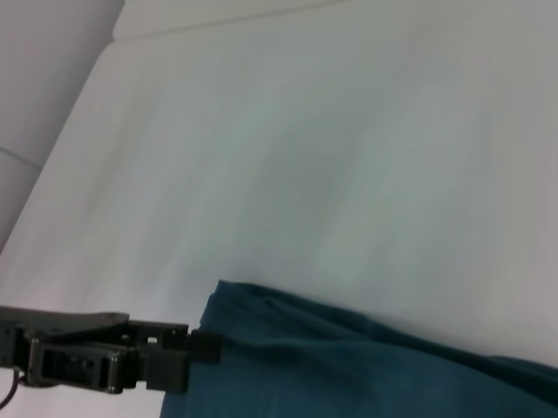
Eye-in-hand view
Question: Say how far point column 398, row 88 is from point column 337, row 402. (Unit: mm)
Answer: 235 mm

Question: Check whether point column 337, row 402 lies at a greater depth than point column 192, row 196.
Answer: no

Question: Which is closer: point column 178, row 263, point column 172, row 96?
Answer: point column 178, row 263

Question: What is the distance between the camera and point column 466, row 104? (Unit: mm)
Answer: 363 mm

Question: Give me the range from the camera to point column 120, row 60. (Unit: mm)
Answer: 757 mm

Question: Is point column 398, row 88 less than 900 mm away from where the picture was taken?
Answer: yes

Question: So how far is point column 178, row 263 from point column 466, row 104? (Unit: mm)
Answer: 280 mm

